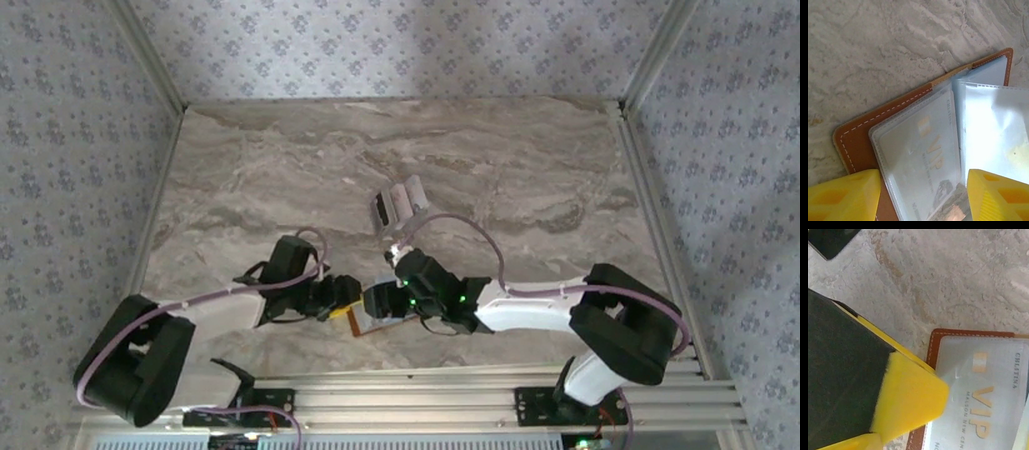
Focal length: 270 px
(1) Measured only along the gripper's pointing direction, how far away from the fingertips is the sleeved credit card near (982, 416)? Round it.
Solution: 0.05m
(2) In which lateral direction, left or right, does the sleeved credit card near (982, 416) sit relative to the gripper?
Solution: right
